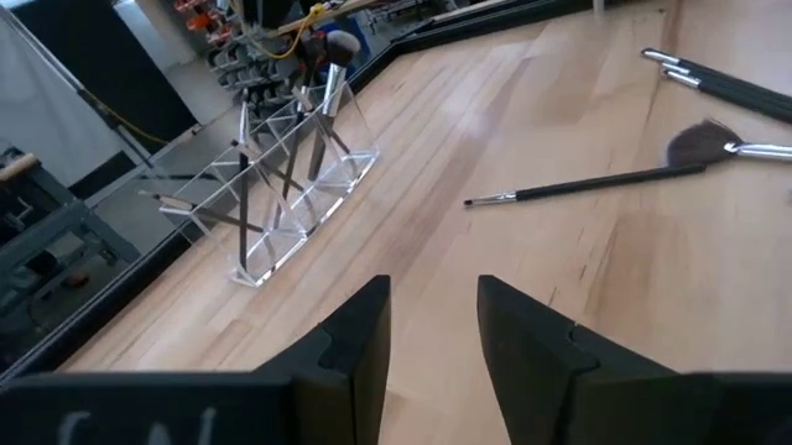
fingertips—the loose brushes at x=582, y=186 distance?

~180 mm

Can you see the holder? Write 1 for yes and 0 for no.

1

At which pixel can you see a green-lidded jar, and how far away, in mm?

I'd need a view that shows the green-lidded jar, and this one doesn't.

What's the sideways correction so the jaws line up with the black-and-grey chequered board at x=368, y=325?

I can't tell, because I don't see any black-and-grey chequered board.

